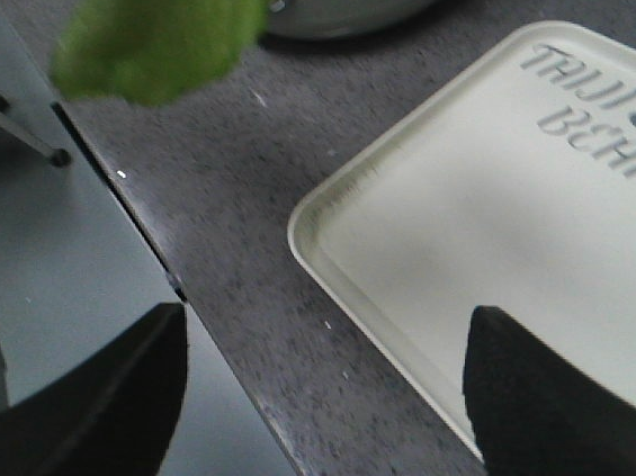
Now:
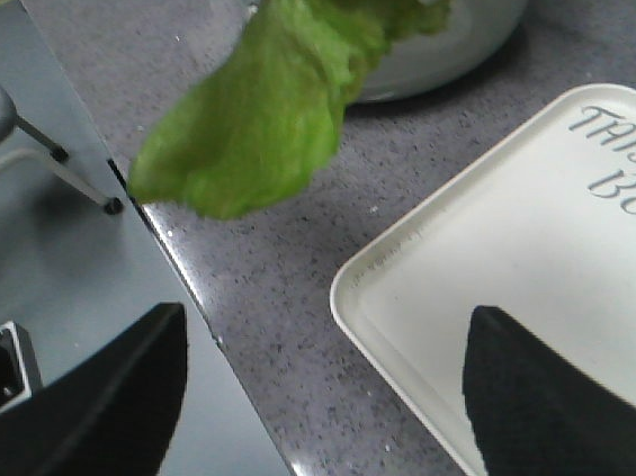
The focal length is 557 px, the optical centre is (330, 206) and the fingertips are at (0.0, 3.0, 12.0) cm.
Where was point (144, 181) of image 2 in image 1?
[70, 71]
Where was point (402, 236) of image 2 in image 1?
[358, 173]
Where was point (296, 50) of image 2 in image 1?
out of view
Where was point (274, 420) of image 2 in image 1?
[234, 353]
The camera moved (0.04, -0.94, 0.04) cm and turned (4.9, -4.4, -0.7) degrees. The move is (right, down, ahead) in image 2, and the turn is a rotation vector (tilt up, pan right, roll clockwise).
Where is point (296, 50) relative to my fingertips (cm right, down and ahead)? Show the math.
Same point in image 1: out of view, so can't triangulate
Depth ≈ 15.5 cm
Right of the camera = (x - centre x) × depth / focal length = (296 - 330) × 15.5 / 557 = -0.9 cm
Down from the camera = (y - centre y) × depth / focal length = (50 - 206) × 15.5 / 557 = -4.3 cm
Offset = (right, down, depth) - fingertips = (-0.9, -4.3, 15.5) - (0.0, 3.0, 12.0) = (-0.9, -7.3, 3.5) cm
If I closed now, would that point be between the fingertips? no
